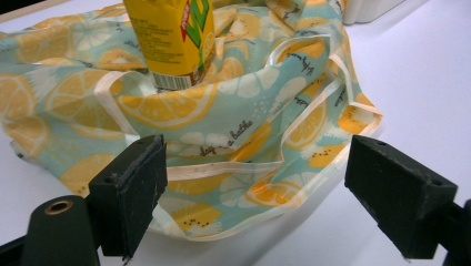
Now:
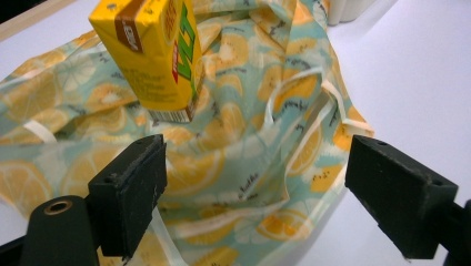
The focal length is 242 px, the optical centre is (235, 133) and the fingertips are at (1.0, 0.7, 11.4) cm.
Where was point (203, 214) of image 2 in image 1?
[189, 158]
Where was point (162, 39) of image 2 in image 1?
out of view
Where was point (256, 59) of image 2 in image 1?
[266, 34]
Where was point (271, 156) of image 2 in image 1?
[268, 106]
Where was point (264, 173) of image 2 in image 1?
[259, 127]
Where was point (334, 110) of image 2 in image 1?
[342, 90]
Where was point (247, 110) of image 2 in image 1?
[250, 70]
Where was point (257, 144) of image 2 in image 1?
[253, 84]
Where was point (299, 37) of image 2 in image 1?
[311, 16]
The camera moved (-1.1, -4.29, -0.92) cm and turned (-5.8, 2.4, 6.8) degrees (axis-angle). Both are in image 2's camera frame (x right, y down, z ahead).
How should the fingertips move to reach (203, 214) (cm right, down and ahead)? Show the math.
In image 1: (189, 158)
Lens distortion: small
Corrected for the turn = (189, 158) rotated by (5.8, -2.4, -6.8) degrees = (181, 139)
Parallax in y = 139 - 214 = -75 px
Pixels from centre = 139 - 133 = 6 px
Depth = (focal length · move down - pixels from centre · move ahead) / parallax = (242 · (-4.29) - 6 · (-0.92)) / (-75) = (-1038.18 - (-5.52)) / (-75) = -1032.66 / (-75) = 13.8 cm
Right of the camera = (x - centre x) · depth / focal length = (203 - 235) · 13.8 / 242 = -1.8 cm
Down from the camera = (y - centre y) · depth / focal length = (214 - 133) · 13.8 / 242 = 4.6 cm
Offset = (right, down, depth) - fingertips = (-1.8, 4.6, 13.8) - (1.0, 0.7, 11.4) = (-2.8, 3.9, 2.4) cm
Would the fingertips close on that exact spot? no
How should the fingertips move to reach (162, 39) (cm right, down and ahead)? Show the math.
In image 1: out of view, so can't triangulate
Estimated depth ≈ 14.6 cm
Right of the camera = (x - centre x) · depth / focal length = (162 - 235) · 14.6 / 242 = -4.4 cm
Down from the camera = (y - centre y) · depth / focal length = (39 - 133) · 14.6 / 242 = -5.7 cm
Offset = (right, down, depth) - fingertips = (-4.4, -5.7, 14.6) - (1.0, 0.7, 11.4) = (-5.4, -6.4, 3.2) cm
Would the fingertips close on that exact spot? no
